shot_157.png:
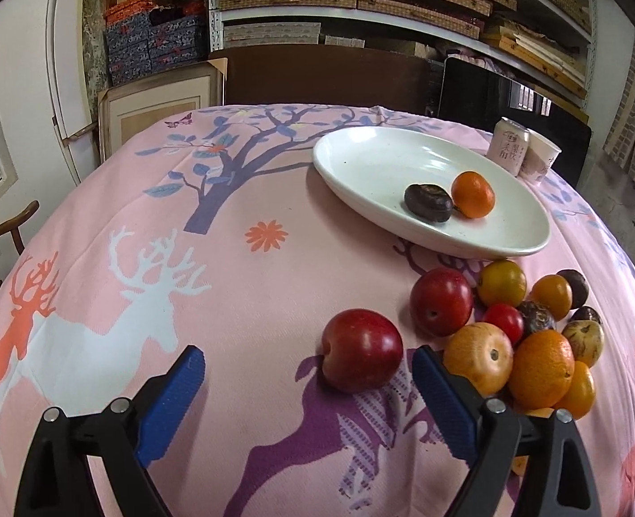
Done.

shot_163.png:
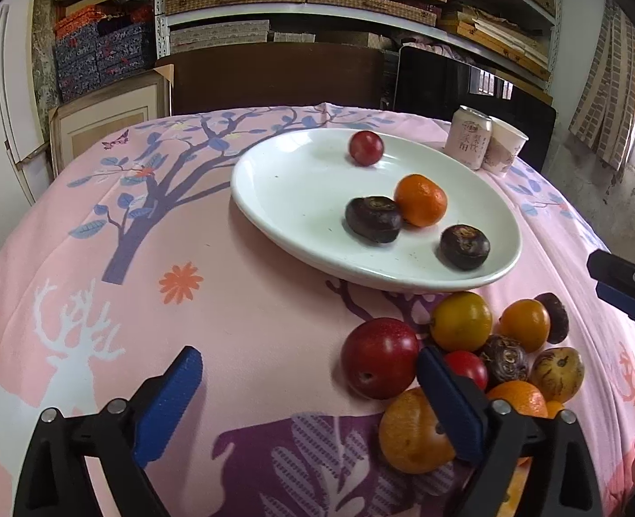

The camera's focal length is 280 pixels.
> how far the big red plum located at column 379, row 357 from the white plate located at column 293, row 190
~18.1 centimetres
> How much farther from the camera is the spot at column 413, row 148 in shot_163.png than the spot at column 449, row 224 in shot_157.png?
8.5 centimetres
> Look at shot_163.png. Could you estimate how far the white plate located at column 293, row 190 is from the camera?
~24.9 centimetres
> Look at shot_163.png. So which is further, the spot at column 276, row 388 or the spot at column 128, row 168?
the spot at column 128, row 168
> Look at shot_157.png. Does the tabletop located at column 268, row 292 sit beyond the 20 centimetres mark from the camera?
no
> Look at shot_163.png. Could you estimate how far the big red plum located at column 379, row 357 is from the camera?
~11.0 centimetres
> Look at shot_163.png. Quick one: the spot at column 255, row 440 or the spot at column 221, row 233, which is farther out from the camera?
the spot at column 221, row 233
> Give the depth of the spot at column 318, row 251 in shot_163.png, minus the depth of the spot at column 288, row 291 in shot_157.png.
-3.1 centimetres
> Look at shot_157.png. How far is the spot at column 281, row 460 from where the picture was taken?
~10.1 centimetres
